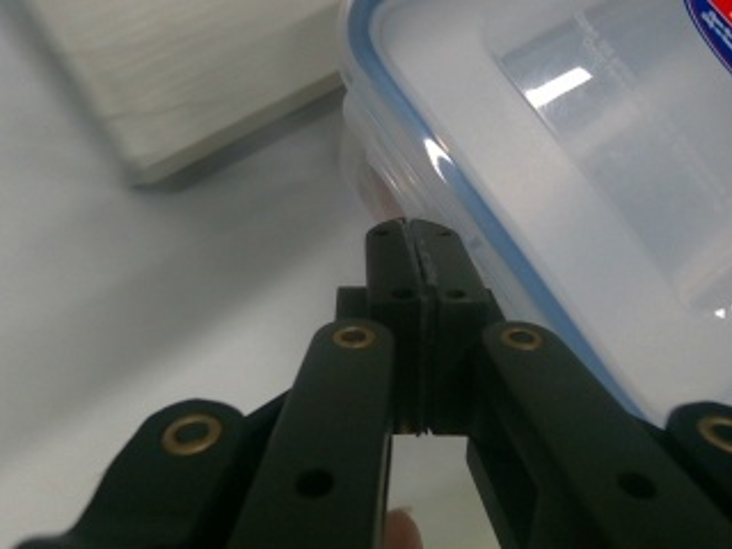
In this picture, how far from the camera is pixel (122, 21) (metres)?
0.154
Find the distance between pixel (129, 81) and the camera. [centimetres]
15.1
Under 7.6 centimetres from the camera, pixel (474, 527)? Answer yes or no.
no
